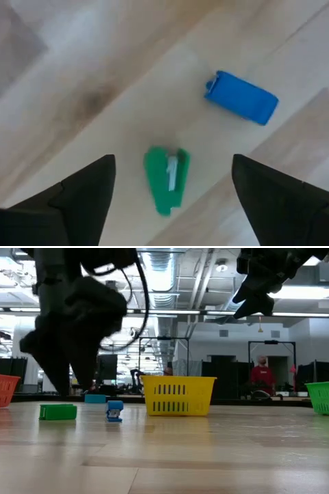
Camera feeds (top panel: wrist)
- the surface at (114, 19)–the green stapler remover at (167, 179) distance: 0.094m
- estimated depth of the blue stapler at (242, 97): 0.123m
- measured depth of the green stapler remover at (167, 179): 0.127m
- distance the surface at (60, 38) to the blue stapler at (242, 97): 0.103m
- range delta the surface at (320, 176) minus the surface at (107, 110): 0.038m
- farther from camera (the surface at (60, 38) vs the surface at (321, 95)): the surface at (321, 95)
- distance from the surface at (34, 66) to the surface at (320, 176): 0.205m
